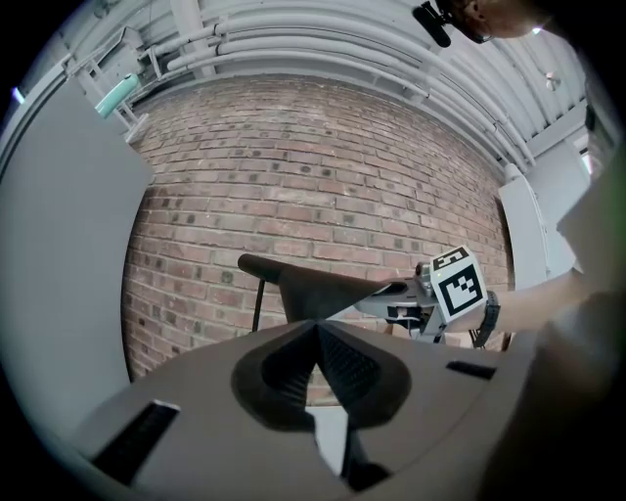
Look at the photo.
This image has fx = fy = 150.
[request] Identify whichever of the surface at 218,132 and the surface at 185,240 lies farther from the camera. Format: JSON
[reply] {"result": "surface at 218,132"}
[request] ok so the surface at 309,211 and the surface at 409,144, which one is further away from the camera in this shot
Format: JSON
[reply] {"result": "surface at 409,144"}
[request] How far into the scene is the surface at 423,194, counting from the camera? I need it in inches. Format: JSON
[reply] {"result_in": 21.8}
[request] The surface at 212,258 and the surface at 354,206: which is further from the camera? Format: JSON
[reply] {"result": "surface at 354,206"}
